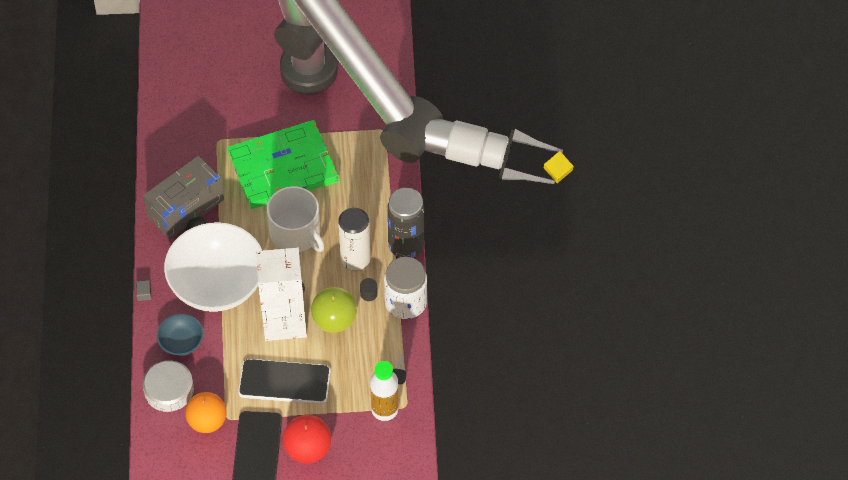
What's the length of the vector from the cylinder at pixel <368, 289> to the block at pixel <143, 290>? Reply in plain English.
I get 0.40 metres.
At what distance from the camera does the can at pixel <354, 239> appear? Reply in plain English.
The camera is 3.82 metres from the can at pixel <354, 239>.
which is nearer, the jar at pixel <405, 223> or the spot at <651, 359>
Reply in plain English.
The jar at pixel <405, 223> is nearer.
